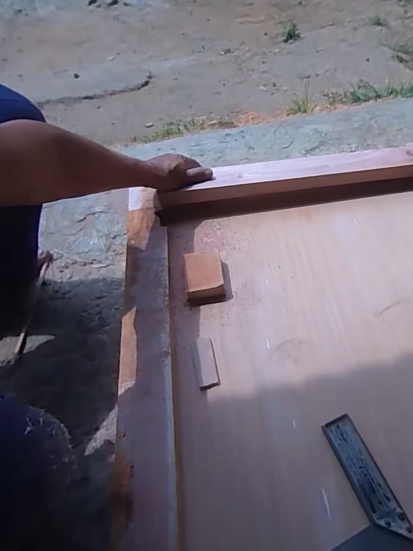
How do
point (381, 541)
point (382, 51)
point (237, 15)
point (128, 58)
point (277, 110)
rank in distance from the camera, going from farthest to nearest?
1. point (237, 15)
2. point (128, 58)
3. point (382, 51)
4. point (277, 110)
5. point (381, 541)

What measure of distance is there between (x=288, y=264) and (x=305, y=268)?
0.032 meters

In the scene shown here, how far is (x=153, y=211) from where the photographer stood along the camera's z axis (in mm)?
675

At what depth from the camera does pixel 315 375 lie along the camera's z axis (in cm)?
46.4

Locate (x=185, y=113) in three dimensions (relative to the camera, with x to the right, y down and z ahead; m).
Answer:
(-0.064, -0.600, 1.239)

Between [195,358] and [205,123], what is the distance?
3.121ft

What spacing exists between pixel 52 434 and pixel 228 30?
2.091 meters

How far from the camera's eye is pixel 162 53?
1.667 metres

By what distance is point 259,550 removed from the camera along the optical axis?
35.7 centimetres

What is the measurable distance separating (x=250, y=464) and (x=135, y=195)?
542mm

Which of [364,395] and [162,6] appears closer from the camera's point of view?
[364,395]

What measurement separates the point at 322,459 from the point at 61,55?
7.056 feet

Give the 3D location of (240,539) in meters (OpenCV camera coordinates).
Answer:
(0.043, 0.315, 0.372)

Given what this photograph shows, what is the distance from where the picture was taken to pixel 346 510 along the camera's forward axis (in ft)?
1.186

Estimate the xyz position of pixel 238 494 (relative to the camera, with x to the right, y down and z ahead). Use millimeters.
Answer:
(44, 285, 406)

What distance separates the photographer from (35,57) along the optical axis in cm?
184.5

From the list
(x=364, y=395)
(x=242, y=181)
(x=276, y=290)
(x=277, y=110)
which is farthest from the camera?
(x=277, y=110)

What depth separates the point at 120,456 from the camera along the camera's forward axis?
0.426m

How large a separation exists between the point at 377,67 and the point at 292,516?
1612 millimetres

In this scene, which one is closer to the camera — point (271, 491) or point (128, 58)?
point (271, 491)

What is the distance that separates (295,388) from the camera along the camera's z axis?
459 millimetres

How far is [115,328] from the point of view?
646mm

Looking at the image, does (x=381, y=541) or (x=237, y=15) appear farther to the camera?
(x=237, y=15)
